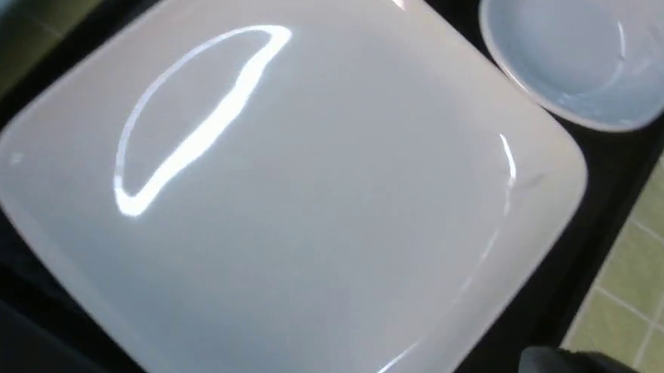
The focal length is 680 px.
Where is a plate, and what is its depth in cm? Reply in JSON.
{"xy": [288, 185], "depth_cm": 34.7}
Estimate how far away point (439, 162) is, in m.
0.365
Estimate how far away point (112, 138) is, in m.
0.334
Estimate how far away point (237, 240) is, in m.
0.335
